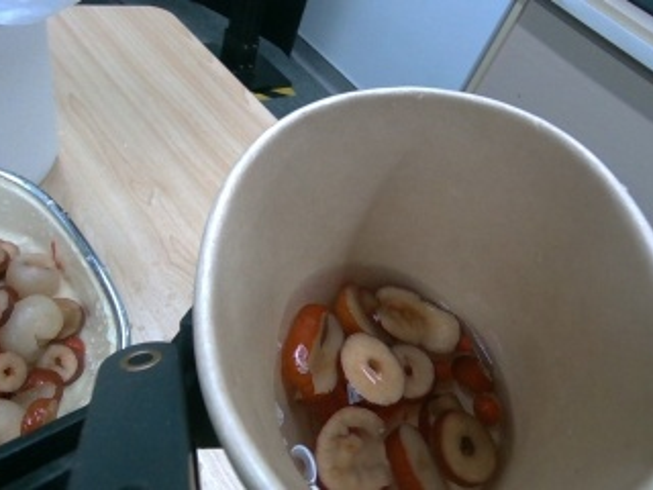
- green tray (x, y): not visible
- lens-to-point at (33,390) distance (cm): 17.0
- camera depth of the point at (133,115) (cm): 45.1
- the paper cup at (507,205) camera distance (cm): 9.7
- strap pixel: not in frame
